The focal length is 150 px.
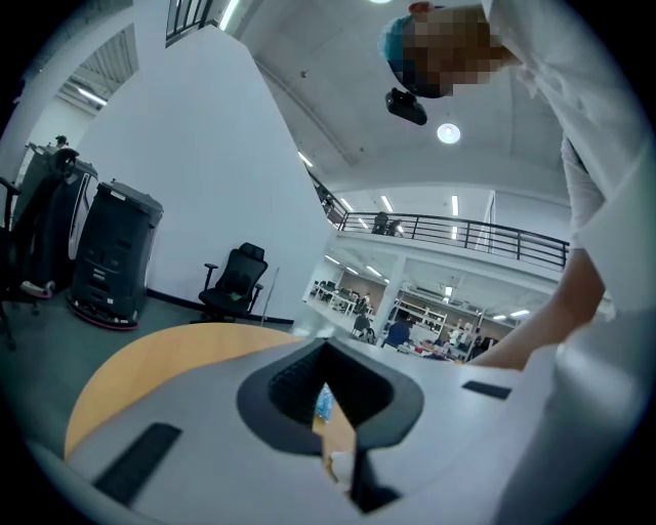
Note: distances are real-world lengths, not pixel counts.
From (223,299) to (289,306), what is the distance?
122.8 cm

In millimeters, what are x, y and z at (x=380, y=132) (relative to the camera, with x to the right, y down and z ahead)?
(1480, -3673, 3467)

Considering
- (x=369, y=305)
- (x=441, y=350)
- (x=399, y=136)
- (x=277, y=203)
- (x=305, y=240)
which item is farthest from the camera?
(x=369, y=305)

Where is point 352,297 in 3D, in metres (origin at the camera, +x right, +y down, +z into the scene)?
(1.015, 1.479, 6.418)

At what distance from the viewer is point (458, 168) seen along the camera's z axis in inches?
108.68

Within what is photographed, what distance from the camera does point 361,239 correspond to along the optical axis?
4.003 metres

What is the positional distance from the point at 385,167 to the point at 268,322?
5.051m

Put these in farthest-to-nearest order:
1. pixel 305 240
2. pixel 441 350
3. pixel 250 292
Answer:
pixel 305 240, pixel 250 292, pixel 441 350

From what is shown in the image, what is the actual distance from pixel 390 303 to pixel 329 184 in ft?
15.958

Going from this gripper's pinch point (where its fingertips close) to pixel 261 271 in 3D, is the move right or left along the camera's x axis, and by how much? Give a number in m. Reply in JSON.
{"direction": "left", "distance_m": 0.801}

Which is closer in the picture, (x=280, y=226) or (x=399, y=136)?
(x=280, y=226)

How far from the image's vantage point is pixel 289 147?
1.821 metres

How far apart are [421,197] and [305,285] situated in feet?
16.054

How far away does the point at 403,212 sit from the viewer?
19.190 feet

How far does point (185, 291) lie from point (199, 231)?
27.38 inches

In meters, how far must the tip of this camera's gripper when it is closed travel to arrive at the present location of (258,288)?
1.547

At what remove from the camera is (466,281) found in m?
2.994

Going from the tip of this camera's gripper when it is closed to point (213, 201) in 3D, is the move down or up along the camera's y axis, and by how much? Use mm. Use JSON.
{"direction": "up", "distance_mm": 724}

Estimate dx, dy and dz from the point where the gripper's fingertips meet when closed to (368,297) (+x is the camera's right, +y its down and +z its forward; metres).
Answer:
(1.685, 1.411, 6.179)

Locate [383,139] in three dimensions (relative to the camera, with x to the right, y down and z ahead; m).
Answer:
(1.613, -3.573, 3.641)

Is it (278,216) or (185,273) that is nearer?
(185,273)

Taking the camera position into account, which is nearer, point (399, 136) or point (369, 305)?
point (399, 136)

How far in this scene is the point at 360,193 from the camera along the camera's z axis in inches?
232.24

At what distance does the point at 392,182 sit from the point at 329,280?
4.829 metres

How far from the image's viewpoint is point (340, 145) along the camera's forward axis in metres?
4.388

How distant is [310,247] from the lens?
253.7 centimetres

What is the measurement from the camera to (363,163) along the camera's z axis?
469.8 centimetres
